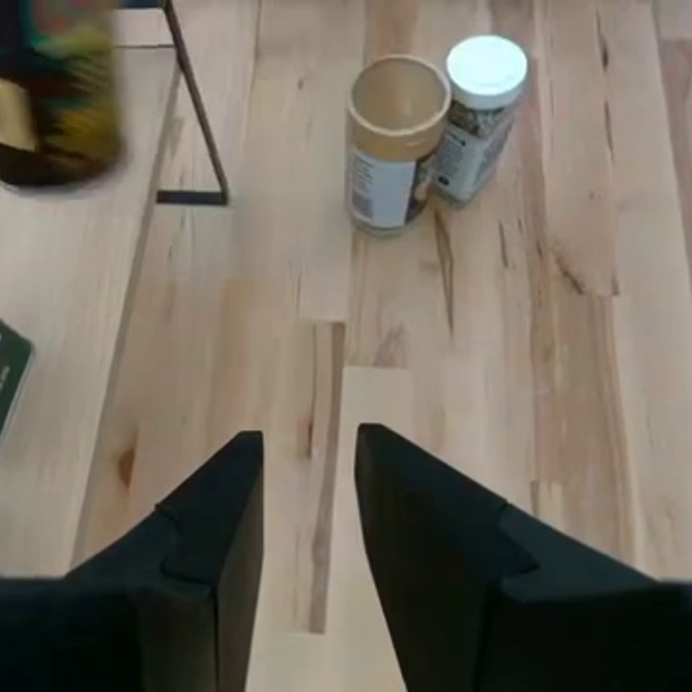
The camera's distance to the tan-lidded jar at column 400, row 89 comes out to 359 mm.
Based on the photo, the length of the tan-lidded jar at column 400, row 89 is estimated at 113 mm.
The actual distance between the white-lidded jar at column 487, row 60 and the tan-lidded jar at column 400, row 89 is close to 52 mm.
